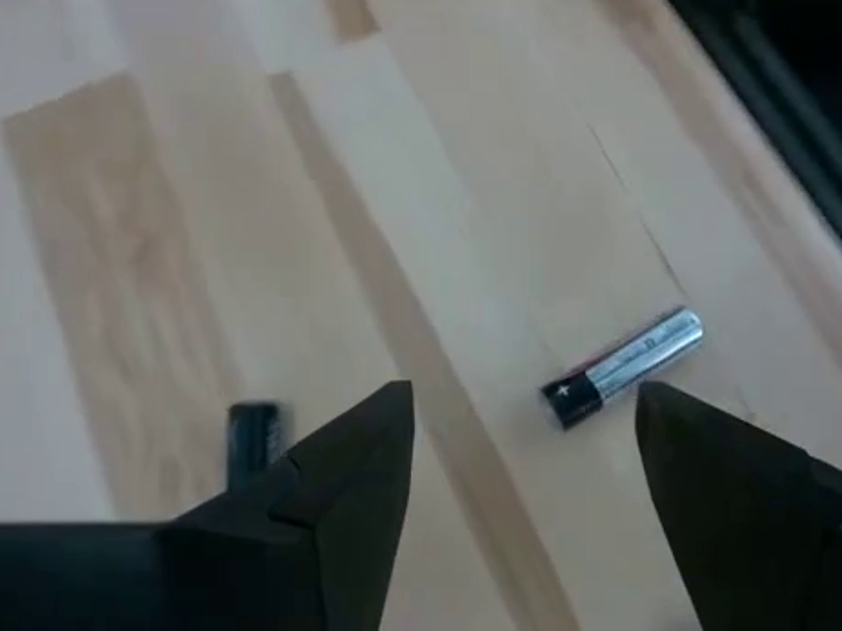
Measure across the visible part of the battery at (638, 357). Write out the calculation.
True size ≈ 5.0 cm
Opposite edges: (552, 410), (701, 320)
Size in pixels = √((701 - 552)² + (410 - 320)²) = 174 px
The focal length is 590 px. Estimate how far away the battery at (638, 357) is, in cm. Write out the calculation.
Distance from the camera = focal length · true size / size in pixels = 590 · 5.0 / 174 = 17.0 cm
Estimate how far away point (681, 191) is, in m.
0.19
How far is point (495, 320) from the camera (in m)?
0.18
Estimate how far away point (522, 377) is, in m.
0.17
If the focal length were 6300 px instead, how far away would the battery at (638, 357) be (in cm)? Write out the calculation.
Distance from the camera = focal length · true size / size in pixels = 6300 · 5.0 / 174 = 181.0 cm
